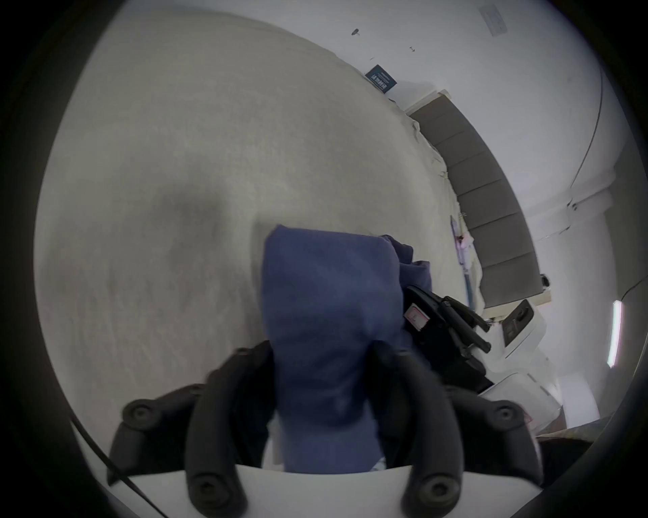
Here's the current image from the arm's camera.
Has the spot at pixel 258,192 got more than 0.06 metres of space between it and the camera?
Yes
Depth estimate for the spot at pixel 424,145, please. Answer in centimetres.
The depth is 68.6 centimetres.
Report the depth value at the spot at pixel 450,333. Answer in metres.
That's 0.131 metres.
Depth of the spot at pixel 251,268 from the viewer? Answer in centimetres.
The spot at pixel 251,268 sits about 11.1 centimetres away.
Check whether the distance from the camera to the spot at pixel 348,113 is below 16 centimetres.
No
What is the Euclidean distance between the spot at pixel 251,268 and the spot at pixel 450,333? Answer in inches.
It's about 6.4 inches.
